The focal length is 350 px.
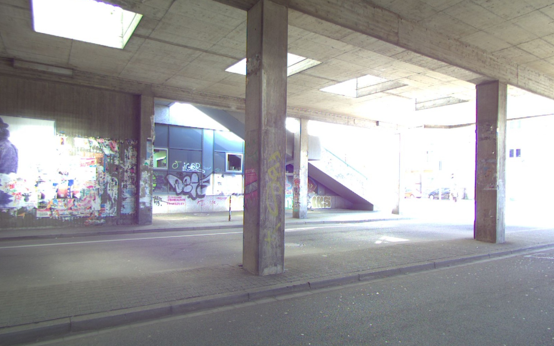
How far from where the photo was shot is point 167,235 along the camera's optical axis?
9.77m

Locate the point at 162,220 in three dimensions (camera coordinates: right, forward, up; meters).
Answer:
(-4.29, 12.72, -1.68)

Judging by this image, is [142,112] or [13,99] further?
[142,112]

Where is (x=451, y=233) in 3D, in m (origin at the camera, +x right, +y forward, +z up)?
(5.37, 10.92, -1.80)

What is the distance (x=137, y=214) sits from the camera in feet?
39.1

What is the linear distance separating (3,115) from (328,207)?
51.8ft

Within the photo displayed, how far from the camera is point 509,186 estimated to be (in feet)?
147

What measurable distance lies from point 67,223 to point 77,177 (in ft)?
4.74

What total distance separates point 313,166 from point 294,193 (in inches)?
142

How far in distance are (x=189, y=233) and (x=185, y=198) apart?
670 cm

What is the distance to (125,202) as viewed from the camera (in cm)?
1191

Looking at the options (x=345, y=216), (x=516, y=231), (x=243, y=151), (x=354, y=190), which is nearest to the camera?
(x=243, y=151)

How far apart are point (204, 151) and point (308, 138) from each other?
17.0ft

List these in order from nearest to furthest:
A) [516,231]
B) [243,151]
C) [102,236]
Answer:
[243,151]
[102,236]
[516,231]

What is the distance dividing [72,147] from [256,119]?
8.55m

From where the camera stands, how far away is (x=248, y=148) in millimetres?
5416

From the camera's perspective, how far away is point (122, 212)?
11.8 m

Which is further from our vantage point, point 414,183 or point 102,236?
point 414,183

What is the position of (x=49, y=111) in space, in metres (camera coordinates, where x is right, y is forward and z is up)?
(-7.20, 10.69, 1.88)

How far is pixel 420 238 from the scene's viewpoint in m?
9.08

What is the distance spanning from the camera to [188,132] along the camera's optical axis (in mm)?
16832

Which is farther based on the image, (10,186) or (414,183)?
(414,183)

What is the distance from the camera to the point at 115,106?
11.8 meters
